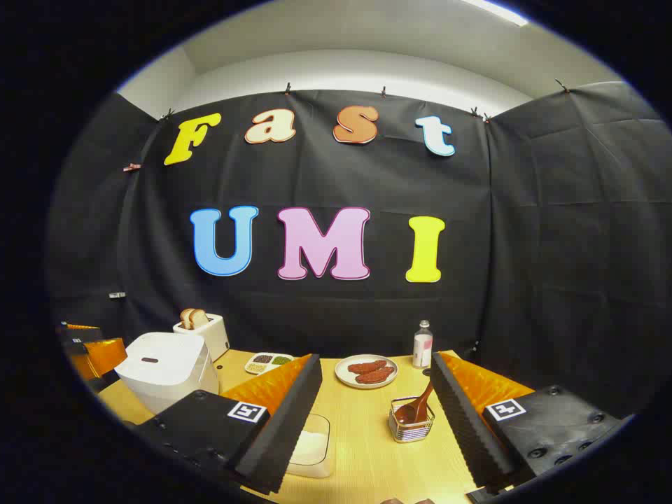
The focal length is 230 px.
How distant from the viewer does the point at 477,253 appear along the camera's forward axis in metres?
0.93

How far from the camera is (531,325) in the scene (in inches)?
25.25

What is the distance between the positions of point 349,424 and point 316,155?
1053 millimetres

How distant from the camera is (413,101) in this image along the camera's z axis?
91.0 centimetres

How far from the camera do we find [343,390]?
0.55 metres

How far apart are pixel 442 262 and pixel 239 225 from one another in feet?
2.91

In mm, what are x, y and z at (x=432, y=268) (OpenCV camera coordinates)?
(418, 82, 916)

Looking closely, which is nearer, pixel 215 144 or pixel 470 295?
pixel 215 144

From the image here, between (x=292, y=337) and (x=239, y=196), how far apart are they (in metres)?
0.69

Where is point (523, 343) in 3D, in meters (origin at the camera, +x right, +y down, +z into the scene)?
(0.813, 0.470, 0.655)

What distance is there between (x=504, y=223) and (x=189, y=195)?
147.8 centimetres

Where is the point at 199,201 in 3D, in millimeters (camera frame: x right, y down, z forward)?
(-597, -244, 814)

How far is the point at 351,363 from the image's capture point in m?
0.70

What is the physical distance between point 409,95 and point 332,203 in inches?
34.74

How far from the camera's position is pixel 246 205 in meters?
0.86

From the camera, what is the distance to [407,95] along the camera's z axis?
92.1 centimetres

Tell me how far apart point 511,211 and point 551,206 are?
0.23 metres

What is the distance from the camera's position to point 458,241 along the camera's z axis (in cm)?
92.4

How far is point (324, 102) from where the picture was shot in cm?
86.5
